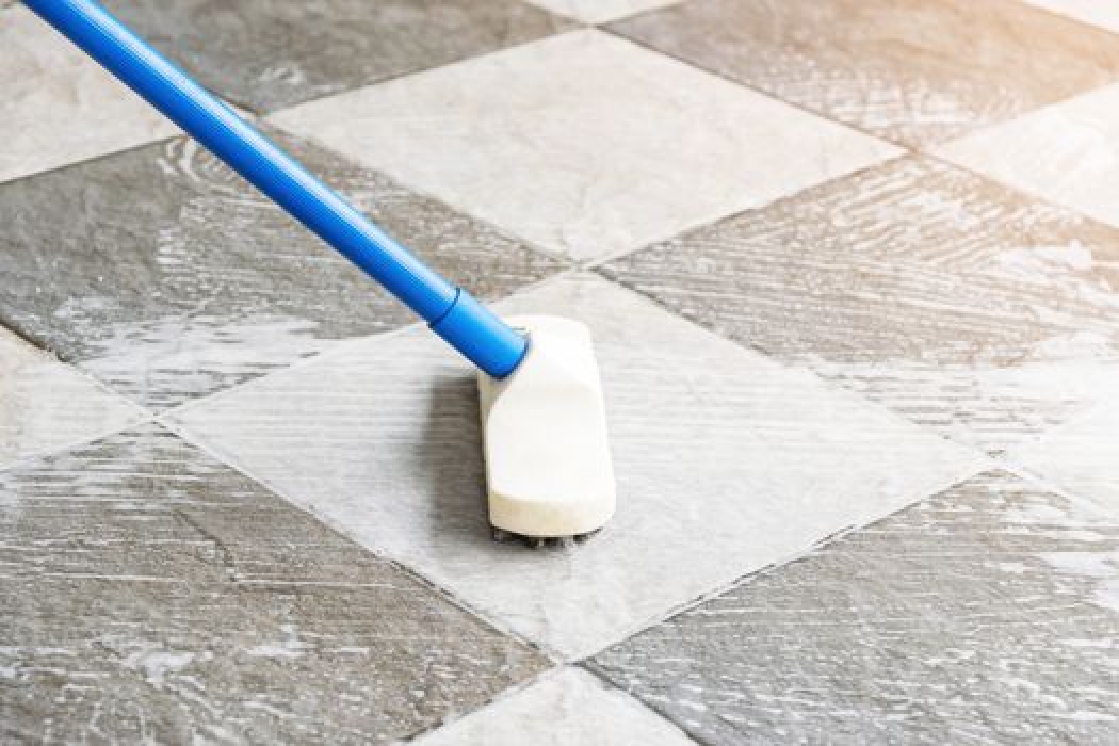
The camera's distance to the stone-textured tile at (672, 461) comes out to 1.48 metres.
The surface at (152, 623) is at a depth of 1.34 metres.
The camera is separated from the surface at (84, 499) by 1.43 metres.
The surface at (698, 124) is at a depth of 1.89 metres.
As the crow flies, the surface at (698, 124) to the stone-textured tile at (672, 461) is 0.46 metres.
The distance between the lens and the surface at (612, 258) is 1.69 metres.
